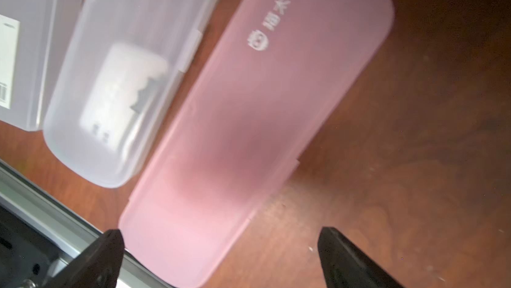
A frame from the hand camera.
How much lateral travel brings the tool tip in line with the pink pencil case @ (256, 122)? Roughly 0.8 in to the right.
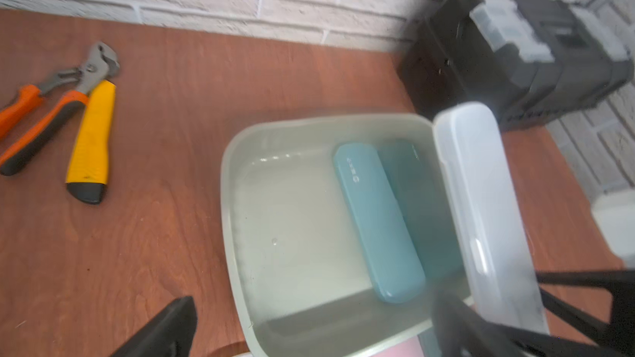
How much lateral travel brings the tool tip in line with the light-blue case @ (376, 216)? Roughly 3.3 in to the right.
